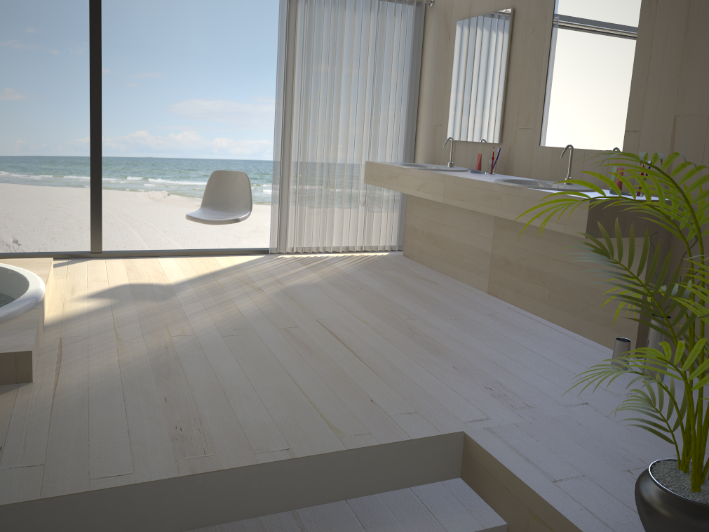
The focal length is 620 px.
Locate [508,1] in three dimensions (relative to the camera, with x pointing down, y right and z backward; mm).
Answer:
(-1735, 1012, -3974)

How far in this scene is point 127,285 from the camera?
3769 millimetres

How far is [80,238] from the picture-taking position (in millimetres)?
13895

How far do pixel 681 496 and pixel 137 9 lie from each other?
1438 cm

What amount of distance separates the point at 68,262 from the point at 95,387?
7.17 feet

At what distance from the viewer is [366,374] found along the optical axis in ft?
8.66

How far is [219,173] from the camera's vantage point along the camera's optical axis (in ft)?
14.3

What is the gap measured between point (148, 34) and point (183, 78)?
1.16 meters

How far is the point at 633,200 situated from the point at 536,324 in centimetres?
208

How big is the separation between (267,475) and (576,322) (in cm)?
208

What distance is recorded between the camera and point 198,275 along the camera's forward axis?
162 inches

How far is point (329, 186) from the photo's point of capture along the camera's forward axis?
193 inches

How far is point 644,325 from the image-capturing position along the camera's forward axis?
3001 millimetres

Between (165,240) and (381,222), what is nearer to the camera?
(381,222)

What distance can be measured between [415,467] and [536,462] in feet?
1.30

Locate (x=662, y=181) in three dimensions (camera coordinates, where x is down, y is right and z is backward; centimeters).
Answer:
(-19, 71, -141)

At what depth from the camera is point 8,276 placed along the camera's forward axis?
11.0 ft

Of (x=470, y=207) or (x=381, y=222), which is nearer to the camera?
(x=470, y=207)

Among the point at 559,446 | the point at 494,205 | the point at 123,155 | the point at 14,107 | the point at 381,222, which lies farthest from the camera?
the point at 123,155

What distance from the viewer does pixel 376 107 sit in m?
4.90

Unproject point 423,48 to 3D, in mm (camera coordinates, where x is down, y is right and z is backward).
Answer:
(-1791, 566, -5011)

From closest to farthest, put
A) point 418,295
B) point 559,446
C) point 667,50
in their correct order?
point 559,446, point 667,50, point 418,295

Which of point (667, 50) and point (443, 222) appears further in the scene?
point (443, 222)
